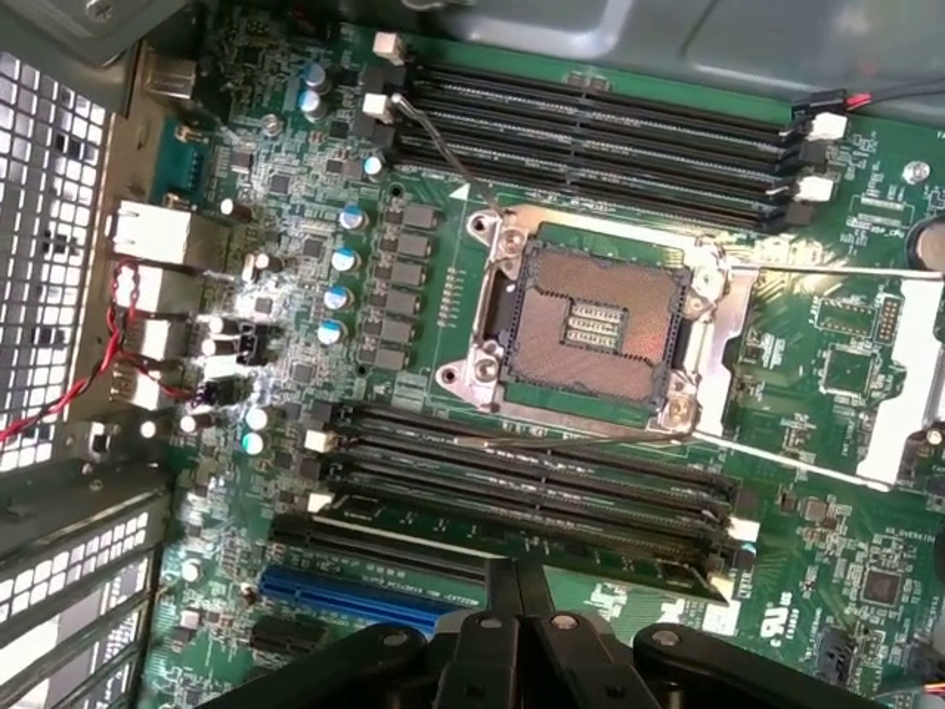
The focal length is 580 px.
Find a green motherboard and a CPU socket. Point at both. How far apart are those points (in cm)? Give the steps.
Green motherboard: at (842, 550), depth: about 20.9 cm
CPU socket: at (572, 321), depth: about 21.1 cm
Gap in the image plane: about 12.9 cm
Depth gap = 21.1 - 20.9 = 0.2 cm
Straight-line distance = sqrt(gap in the image plane^2 + depth gap^2) = sqrt(12.9^2 + 0.2^2) = 12.9 cm
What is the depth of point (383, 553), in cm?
20.9
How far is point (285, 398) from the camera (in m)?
0.218
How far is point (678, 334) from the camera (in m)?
0.209
